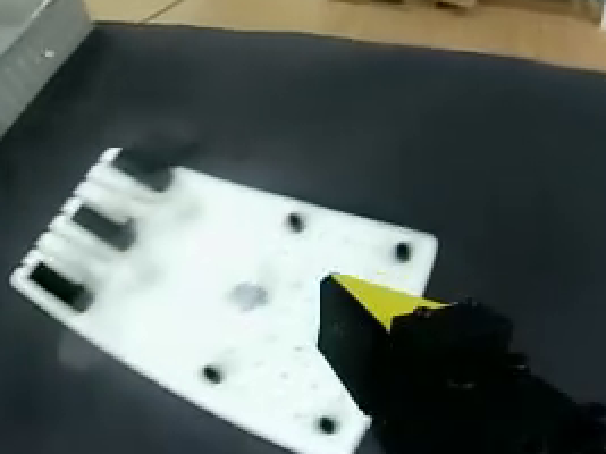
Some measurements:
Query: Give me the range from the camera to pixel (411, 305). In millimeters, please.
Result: 98 mm
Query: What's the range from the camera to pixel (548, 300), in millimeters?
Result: 291 mm
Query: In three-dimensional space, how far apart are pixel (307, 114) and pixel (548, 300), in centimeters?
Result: 24.9 cm
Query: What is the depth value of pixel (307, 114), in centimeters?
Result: 40.5 cm
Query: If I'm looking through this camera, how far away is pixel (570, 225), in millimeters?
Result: 311 mm
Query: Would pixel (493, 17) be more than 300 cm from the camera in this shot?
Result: No
